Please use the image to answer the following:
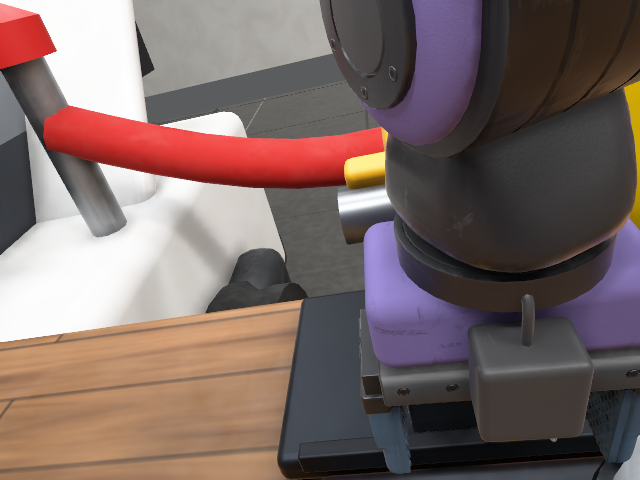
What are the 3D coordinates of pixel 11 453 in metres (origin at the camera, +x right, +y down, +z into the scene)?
(-0.269, 0.186, 0.417)

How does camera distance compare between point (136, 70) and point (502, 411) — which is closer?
point (502, 411)

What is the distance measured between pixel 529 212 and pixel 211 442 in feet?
1.100

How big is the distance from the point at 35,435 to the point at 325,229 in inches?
71.79

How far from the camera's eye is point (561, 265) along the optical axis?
0.440 ft

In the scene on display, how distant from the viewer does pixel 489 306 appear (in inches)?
5.54

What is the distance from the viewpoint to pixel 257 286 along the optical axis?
40.31 inches

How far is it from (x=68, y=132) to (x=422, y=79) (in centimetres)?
72.0

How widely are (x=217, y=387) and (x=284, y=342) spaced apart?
0.240ft

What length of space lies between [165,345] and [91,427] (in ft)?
0.333

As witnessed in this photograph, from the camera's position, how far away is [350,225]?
24.6 cm

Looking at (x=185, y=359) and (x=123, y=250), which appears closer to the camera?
(x=185, y=359)

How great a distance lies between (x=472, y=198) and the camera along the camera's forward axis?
0.121 metres

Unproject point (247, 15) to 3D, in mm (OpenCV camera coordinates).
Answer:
(-863, -2672, 5681)

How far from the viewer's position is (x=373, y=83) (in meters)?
0.115

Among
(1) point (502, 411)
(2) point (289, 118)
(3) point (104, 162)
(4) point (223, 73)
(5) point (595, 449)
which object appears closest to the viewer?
(1) point (502, 411)

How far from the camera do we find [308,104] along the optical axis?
162.25 inches

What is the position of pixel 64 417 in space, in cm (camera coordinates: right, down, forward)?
(-23.5, 16.3, 44.0)

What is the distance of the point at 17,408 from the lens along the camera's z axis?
465 millimetres

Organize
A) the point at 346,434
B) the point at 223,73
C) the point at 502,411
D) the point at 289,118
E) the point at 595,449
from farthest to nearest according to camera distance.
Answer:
the point at 223,73, the point at 289,118, the point at 346,434, the point at 595,449, the point at 502,411

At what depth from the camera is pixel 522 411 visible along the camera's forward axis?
14.5cm

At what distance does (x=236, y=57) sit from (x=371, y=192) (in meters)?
6.219

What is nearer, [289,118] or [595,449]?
[595,449]
